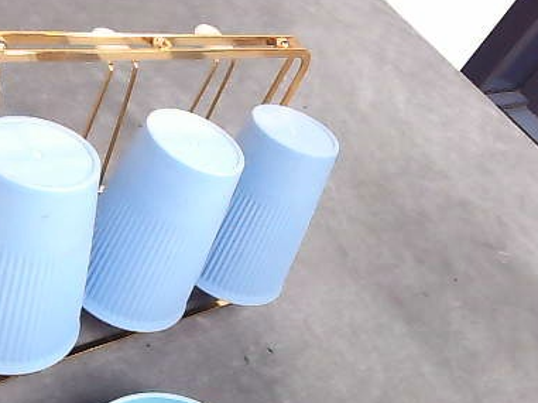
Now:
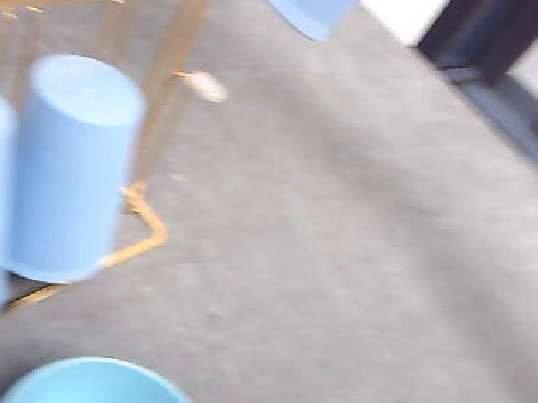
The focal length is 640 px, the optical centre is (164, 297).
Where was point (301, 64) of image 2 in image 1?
[355, 92]
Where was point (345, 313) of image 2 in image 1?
[404, 349]
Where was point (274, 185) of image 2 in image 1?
[330, 216]
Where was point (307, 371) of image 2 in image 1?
out of view
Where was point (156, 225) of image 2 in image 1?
hidden
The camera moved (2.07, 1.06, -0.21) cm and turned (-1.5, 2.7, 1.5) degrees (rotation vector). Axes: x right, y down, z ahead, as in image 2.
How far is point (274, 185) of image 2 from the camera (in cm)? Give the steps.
Match in image 1: (330, 216)
Lens distortion: small
With the camera's turn undone = (330, 216) rotated by (1.5, -2.7, -1.5) degrees = (296, 196)
Shift in x = 296 - 274 = 22 px
Pixels from centre = 296 - 164 = 132 px
Depth = (focal length · move right - pixels from centre · move ahead) / shift = (640 · 2.07 - 132 · (-0.21)) / 22 = (1324.8 - (-27.72)) / 22 = 1352.52 / 22 = 61.5 cm
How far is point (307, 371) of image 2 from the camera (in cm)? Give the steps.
Match in image 1: out of view, so can't triangulate
Depth ≈ 48.3 cm
